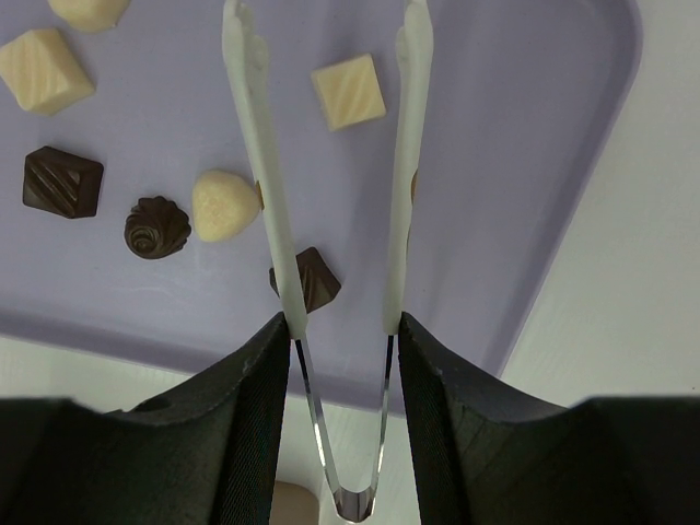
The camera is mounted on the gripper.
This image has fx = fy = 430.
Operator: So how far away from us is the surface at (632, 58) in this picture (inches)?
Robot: about 7.2 inches
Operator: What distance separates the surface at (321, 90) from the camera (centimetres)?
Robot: about 17.7 centimetres
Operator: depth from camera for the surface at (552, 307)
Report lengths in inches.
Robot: about 8.9 inches
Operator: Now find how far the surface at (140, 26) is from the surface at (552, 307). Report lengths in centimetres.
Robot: about 23.5 centimetres
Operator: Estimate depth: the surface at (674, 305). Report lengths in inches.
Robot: about 9.0 inches
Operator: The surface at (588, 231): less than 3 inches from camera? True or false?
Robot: false
